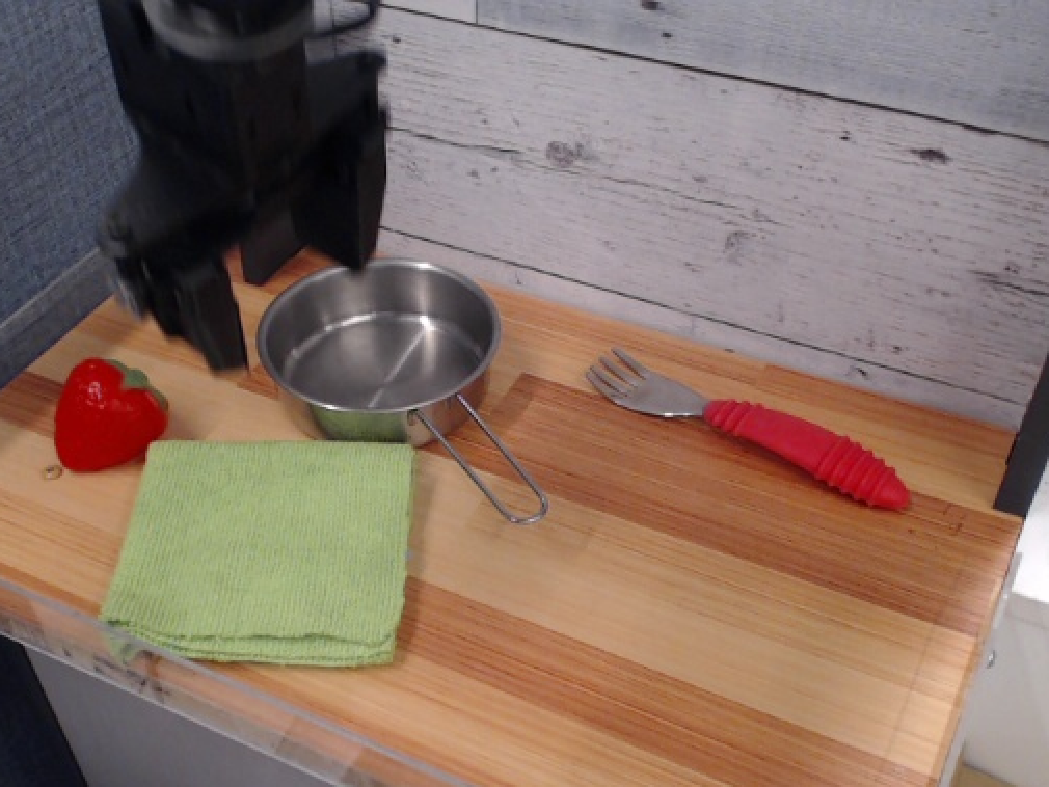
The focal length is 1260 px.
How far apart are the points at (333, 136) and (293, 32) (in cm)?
6.9
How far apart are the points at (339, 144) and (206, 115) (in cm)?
5.9
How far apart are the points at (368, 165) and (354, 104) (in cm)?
1.8
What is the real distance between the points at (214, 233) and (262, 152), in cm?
3.1
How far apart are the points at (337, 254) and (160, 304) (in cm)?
7.8
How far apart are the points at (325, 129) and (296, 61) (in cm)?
3.2
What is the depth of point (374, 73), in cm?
36.0
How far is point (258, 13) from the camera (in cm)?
29.0
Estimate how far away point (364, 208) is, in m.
0.383
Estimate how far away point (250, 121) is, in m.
0.318
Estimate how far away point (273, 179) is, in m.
0.337
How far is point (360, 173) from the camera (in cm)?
36.9
